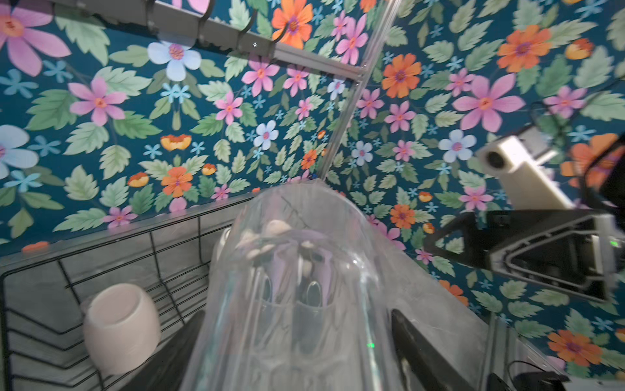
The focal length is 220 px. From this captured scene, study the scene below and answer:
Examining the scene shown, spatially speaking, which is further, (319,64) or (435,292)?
(435,292)

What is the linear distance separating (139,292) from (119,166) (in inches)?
10.51

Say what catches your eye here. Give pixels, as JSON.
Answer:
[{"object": "glass", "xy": [297, 287]}]

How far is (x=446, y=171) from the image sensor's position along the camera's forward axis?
65.6cm

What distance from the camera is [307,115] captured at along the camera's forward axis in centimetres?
72.7

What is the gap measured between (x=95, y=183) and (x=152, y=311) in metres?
0.273

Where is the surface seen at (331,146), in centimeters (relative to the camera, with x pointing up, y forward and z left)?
(19.6, 90.7, -12.0)

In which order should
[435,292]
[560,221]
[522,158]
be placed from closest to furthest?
[560,221]
[522,158]
[435,292]

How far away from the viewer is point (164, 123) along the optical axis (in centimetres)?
44.6

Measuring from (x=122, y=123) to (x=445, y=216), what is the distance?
839mm

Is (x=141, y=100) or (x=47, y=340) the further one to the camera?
(x=141, y=100)

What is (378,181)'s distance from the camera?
0.808m

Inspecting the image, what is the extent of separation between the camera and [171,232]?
1.695 feet

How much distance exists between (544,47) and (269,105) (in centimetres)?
64.8

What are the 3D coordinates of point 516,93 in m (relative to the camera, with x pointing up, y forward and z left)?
(0.236, 0.529, -0.521)

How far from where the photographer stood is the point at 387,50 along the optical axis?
0.714 metres

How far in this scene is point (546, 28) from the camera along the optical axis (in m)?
0.484

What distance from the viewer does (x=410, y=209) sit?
74.6cm
